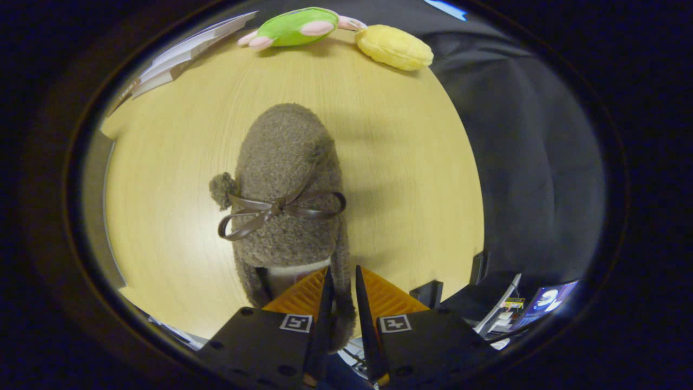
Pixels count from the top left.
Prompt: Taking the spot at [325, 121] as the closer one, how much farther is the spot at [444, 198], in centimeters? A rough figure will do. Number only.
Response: 5

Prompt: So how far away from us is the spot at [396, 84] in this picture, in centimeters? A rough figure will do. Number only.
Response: 24

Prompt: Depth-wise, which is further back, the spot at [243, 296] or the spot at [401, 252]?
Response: spot at [401, 252]

